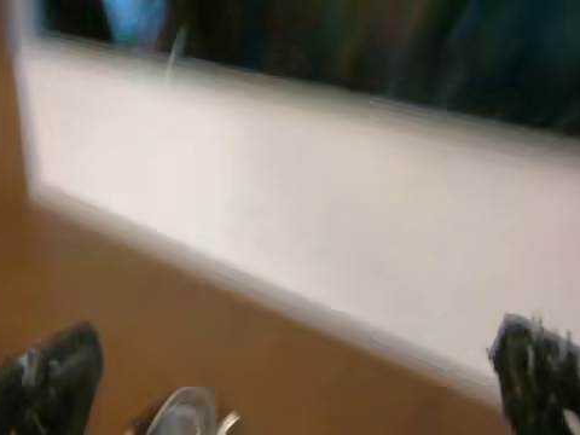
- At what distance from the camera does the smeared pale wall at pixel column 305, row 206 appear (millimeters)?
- 689 millimeters
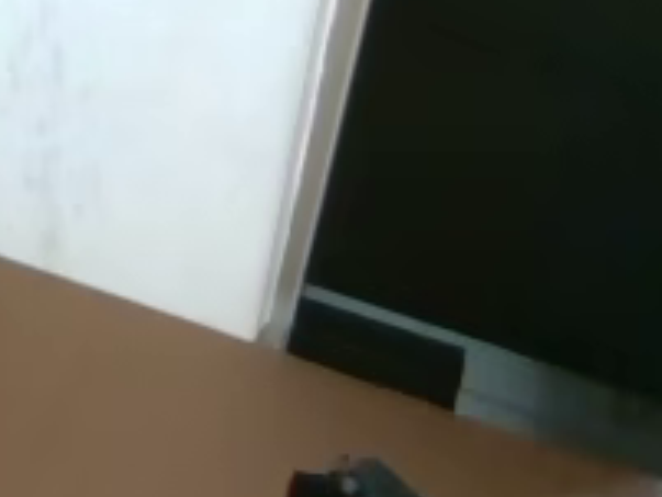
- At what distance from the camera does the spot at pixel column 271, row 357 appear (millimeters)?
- 1142 millimeters
